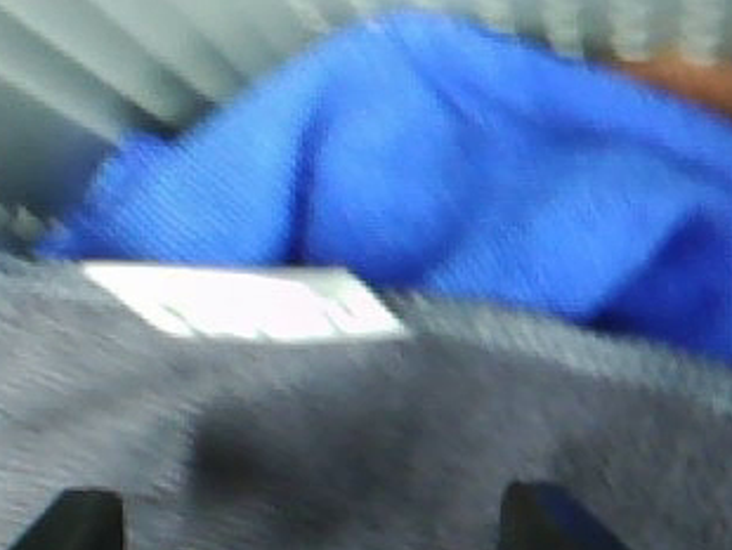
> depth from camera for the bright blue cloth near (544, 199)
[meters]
0.162 meters
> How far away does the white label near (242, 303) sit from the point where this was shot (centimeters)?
14.9 centimeters
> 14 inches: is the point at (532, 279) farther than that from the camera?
no
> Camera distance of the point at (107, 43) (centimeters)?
18.4 centimeters
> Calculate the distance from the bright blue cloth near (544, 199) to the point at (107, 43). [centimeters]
7.4 centimeters
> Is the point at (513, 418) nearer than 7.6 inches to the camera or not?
yes
